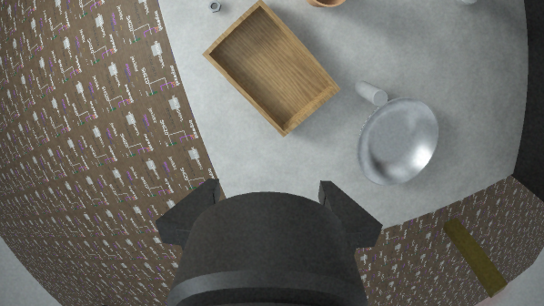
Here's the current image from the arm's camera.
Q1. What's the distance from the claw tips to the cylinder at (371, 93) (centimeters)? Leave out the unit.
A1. 26

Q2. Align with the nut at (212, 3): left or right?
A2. left

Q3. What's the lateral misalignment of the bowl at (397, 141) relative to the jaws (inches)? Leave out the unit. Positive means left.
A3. -10

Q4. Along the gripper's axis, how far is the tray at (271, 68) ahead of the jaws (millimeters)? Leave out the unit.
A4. 284

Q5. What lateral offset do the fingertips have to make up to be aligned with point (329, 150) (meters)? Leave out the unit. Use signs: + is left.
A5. -0.12

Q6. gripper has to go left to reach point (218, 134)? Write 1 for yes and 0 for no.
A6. 1

